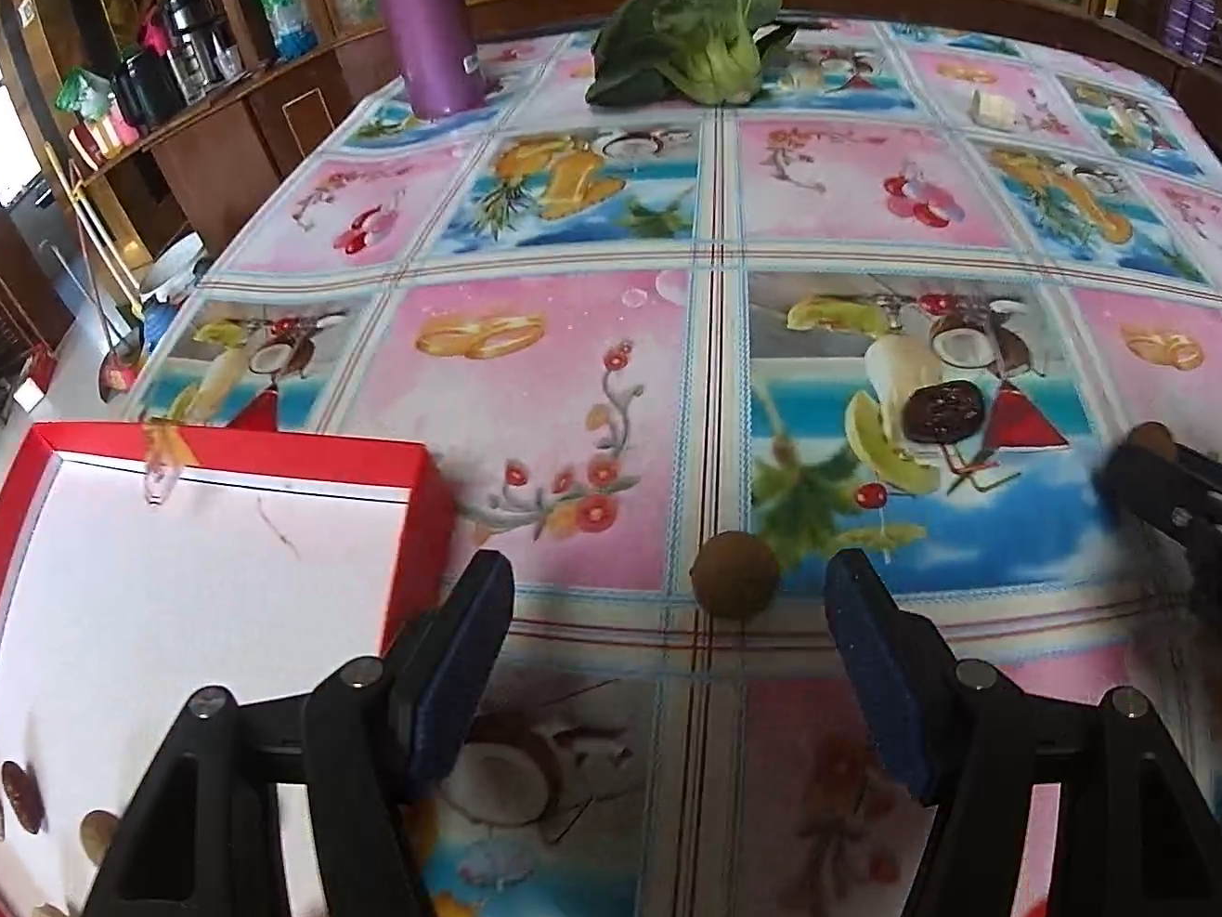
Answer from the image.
Is the brown round fruit near (734, 589) narrow enough for fingers limited to a 4cm opening? Return a boolean.
=> True
In the picture, would the red tray near (418, 491) be moved right or left to get to the brown round fruit near (734, 589)?
=> right
